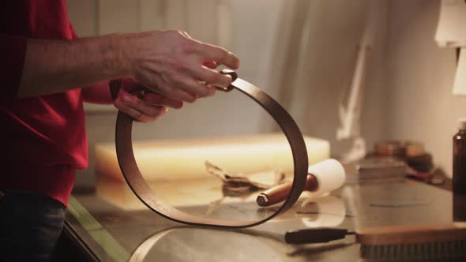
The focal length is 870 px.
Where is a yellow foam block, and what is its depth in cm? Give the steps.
Pixel: (208, 151)
Edges: (96, 162), (328, 149)
Apparent span = √((328 − 96)² + (162 − 149)²) = 232 px
Actual span ≈ 48.0 cm
Distance from the camera = focal length × actual span / apparent span = 870 × 48.0 / 232 = 180.0 cm
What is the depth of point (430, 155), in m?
1.868
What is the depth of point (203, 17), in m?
2.120
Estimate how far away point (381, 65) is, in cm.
213.8
